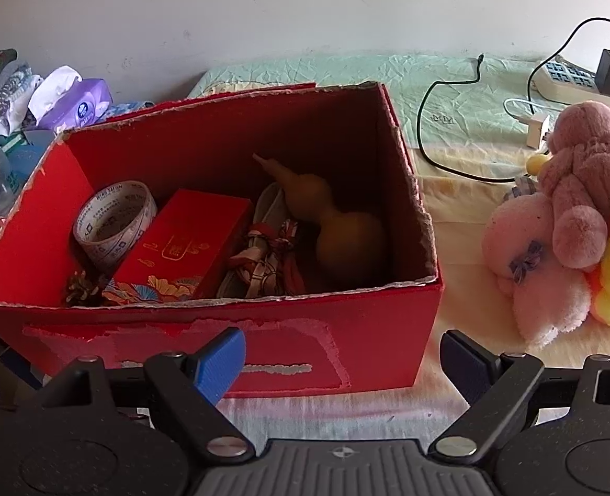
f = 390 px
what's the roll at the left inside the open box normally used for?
It's tape, used for sticking things together or sealing packages.
which one closer to camera, the gourd at (342, 223) or the red cardboard box at (373, 338)?
red cardboard box
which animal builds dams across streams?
A beaver.
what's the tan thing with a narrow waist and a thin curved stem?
It's a dried bottle gourd.
How much distance separates the camera from the small red gift box at (180, 248) (cm)?
30.1
Depth reading at the tape roll at (112, 223) (cm)?
36.7
What's the as-the-crow-flies distance from the small red gift box at (180, 248) to the red cardboard box at (373, 338) (cm)?
17.9
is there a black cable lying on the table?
Yes, there is.
